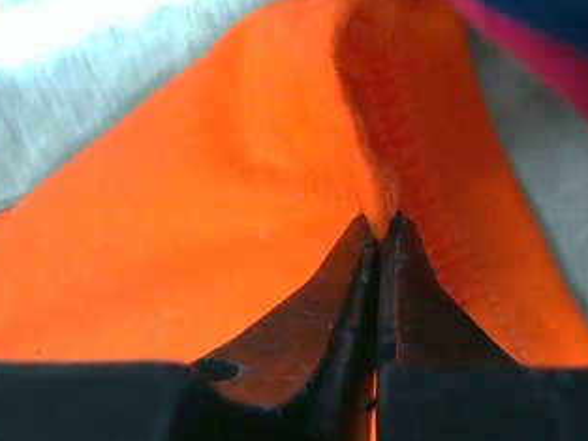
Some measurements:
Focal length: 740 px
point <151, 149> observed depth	19.1 centimetres.
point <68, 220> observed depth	20.2 centimetres.
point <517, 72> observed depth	17.3 centimetres.
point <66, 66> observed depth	19.3 centimetres.
